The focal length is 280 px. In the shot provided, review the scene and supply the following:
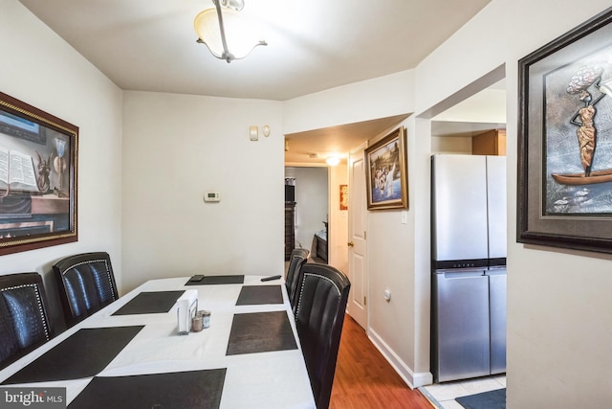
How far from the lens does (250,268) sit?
2598mm

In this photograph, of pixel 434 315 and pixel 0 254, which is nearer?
pixel 0 254

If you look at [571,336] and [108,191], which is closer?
[571,336]

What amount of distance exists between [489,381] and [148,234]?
2977mm

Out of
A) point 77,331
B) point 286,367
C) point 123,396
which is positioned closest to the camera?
point 123,396

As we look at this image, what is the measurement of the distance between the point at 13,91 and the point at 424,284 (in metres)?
2.65

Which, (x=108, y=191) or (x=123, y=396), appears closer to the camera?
(x=123, y=396)

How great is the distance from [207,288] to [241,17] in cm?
160

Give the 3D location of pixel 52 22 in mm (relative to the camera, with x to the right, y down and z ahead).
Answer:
(-1381, -988, 1534)

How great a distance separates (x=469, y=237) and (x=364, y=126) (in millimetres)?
1201

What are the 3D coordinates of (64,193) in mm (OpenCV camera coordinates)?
(-1445, -69, 1688)

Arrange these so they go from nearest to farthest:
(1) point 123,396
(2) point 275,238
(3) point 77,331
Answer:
(1) point 123,396 → (3) point 77,331 → (2) point 275,238

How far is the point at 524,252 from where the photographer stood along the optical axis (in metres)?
1.20

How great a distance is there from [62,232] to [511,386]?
2.48 meters

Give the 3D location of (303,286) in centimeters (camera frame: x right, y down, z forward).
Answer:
(-1, 44, 152)

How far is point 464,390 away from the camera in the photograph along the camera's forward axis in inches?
80.3

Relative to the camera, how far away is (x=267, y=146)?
104 inches

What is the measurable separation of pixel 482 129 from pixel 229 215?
7.63ft

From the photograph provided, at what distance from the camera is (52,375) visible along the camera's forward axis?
2.90 feet

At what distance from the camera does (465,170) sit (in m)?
2.12

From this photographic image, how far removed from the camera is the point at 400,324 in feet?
7.47

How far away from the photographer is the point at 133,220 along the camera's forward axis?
242cm

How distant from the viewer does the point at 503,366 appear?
2.18 meters
